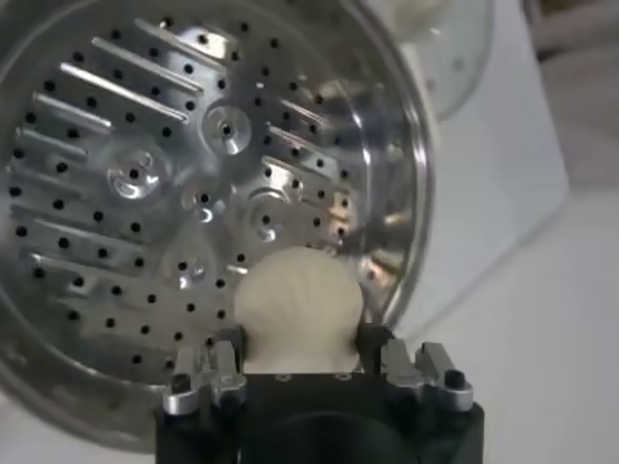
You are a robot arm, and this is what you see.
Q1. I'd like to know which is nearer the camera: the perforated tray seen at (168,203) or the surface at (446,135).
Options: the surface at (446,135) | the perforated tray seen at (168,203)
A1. the perforated tray seen at (168,203)

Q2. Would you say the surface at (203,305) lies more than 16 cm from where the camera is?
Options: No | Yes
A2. Yes

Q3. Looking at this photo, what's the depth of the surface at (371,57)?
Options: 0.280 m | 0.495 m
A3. 0.280 m

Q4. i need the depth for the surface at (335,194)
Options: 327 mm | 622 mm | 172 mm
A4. 327 mm

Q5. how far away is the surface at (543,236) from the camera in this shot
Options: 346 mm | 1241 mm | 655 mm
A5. 655 mm

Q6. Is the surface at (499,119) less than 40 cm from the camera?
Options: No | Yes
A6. No

